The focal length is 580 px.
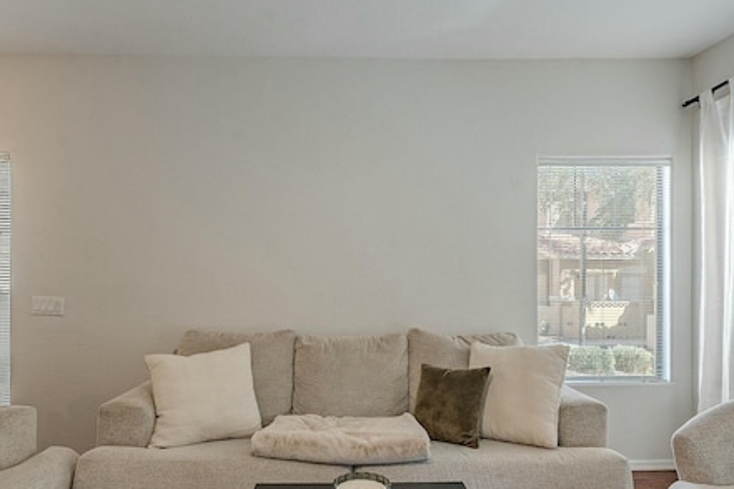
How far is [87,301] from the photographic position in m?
3.62

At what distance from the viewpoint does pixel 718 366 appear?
3.42 metres

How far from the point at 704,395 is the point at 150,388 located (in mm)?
3204

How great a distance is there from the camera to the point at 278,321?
3652 millimetres

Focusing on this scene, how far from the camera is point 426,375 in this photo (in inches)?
119

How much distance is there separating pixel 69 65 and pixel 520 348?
324 centimetres

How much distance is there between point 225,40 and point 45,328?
2.11 meters

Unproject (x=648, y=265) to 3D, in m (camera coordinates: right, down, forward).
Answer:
(1.86, 0.14, 3.87)

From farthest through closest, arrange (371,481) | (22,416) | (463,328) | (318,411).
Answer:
(463,328)
(318,411)
(22,416)
(371,481)

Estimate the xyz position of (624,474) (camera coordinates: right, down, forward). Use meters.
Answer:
(1.14, 1.02, 2.52)

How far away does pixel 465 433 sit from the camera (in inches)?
109

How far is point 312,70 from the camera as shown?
376 cm

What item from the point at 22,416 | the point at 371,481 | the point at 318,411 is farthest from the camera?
the point at 318,411

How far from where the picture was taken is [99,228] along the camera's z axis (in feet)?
12.0

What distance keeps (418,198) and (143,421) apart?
2.08 meters

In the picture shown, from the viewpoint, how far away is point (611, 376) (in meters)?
3.80

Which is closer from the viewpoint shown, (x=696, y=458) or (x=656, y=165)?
(x=696, y=458)

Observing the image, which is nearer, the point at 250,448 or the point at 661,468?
the point at 250,448

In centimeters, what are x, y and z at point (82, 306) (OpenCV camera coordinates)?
(-180, 40, 362)

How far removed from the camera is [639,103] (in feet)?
12.7

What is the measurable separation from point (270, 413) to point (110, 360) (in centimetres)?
121

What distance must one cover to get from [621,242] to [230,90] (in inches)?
107
